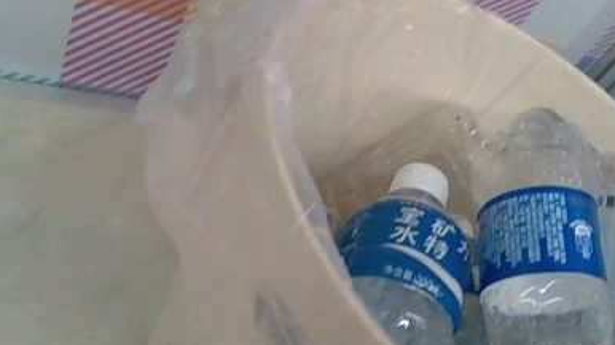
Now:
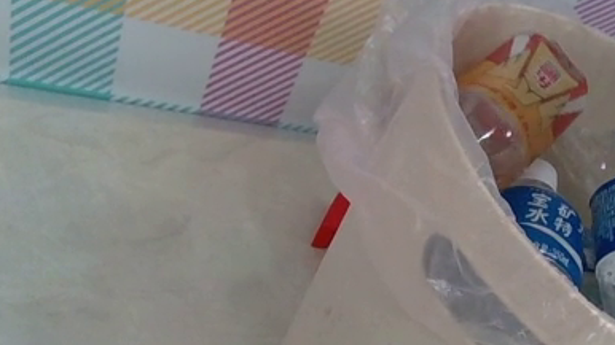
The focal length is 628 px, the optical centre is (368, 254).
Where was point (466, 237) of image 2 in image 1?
[294, 300]
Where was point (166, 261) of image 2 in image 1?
[6, 266]
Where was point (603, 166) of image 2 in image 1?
[494, 174]
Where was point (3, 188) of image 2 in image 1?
out of view
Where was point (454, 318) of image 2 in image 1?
out of view
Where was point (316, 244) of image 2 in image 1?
hidden
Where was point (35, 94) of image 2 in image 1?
out of view
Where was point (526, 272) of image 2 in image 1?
out of view
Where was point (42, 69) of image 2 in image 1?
out of view
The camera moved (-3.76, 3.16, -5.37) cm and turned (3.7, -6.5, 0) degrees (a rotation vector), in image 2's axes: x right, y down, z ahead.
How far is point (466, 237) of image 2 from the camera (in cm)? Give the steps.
Same point in image 1: (294, 300)
Lens distortion: small
Without the rotation = (294, 300) rotated by (-3.7, 6.5, 0) degrees = (365, 341)
Disparity in y = 341 − 237 = 104 px
Pixels from centre = 341 − 254 = 87 px
Depth = (focal length × move down − pixels from centre × move ahead) / disparity = (628 × 3.16 − 87 × (-5.37)) / 104 = (1984.48 − (-467.19)) / 104 = 2451.67 / 104 = 23.6 cm
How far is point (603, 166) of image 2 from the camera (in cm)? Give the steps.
Same point in image 1: (494, 174)
Lens distortion: small
Without the rotation = (494, 174) rotated by (-3.7, 6.5, 0) degrees = (569, 213)
Disparity in y = 213 − 166 = 47 px
Pixels from centre = 213 − 254 = -41 px
Depth = (focal length × move down − pixels from centre × move ahead) / disparity = (628 × 3.16 − (-41) × (-5.37)) / 47 = (1984.48 − 220.17) / 47 = 1764.31 / 47 = 37.5 cm
